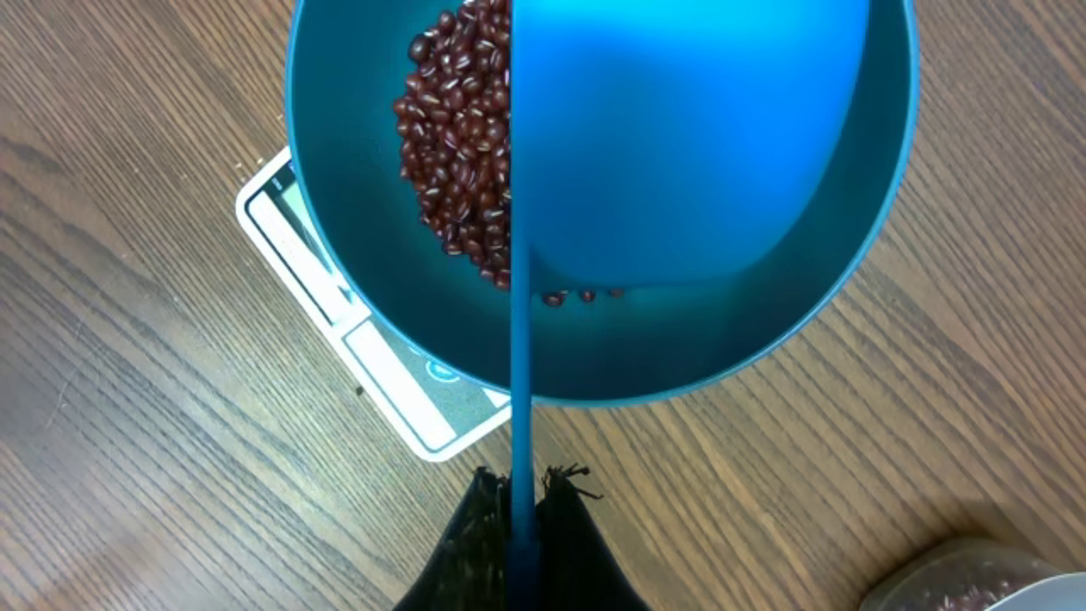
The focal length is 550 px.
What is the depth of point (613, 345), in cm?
18.5
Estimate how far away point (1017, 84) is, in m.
0.230
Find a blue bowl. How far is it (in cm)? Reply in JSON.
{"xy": [635, 348], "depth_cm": 18.0}
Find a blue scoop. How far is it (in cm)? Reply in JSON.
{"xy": [684, 94], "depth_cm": 16.8}
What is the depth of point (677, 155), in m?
0.172
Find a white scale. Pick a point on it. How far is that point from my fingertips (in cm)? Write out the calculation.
Where the fingertips would meet: pixel (537, 505), depth ≈ 9.5 cm
White scale: pixel (438, 408), depth ≈ 24.5 cm
Ahead = object depth − fingertip depth = 24.5 − 9.5 = 15.0 cm
Right of the fingertips ≈ -4.4 cm
Down from the fingertips ≈ 1.2 cm
Straight-line distance = √(ahead² + right² + down²) = √(15.0² + (-4.4)² + 1.2²) = 15.7 cm
